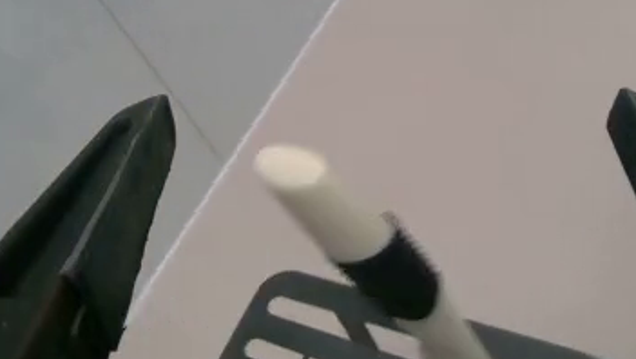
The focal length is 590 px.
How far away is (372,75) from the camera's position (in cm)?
65.4

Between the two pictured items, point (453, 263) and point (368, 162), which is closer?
point (453, 263)

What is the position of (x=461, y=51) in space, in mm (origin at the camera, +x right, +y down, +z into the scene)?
(152, -136, 614)

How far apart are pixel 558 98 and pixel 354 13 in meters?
0.356

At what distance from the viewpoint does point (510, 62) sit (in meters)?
0.567

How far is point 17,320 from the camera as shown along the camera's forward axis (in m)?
0.074

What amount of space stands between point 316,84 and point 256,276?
268mm

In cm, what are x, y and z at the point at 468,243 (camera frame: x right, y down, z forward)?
(11.2, 4.8, 43.9)

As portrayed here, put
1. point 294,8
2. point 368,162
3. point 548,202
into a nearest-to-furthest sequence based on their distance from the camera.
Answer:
point 548,202 → point 368,162 → point 294,8

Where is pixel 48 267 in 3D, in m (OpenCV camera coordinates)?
(-0.036, 0.012, 0.082)

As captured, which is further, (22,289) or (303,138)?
(303,138)

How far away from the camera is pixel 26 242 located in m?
0.085

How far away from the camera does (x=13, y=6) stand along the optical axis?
0.466 m

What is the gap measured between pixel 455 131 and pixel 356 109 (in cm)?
13.0

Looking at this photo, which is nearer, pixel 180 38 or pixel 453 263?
pixel 453 263

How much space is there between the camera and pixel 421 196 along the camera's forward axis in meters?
0.494

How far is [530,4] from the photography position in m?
0.621

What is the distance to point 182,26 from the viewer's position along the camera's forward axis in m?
0.600

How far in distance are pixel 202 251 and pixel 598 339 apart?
0.361 m

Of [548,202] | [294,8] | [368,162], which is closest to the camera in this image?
[548,202]

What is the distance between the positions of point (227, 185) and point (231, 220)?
55 mm

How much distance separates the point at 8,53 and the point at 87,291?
45.0 cm

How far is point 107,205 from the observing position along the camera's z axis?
0.092m
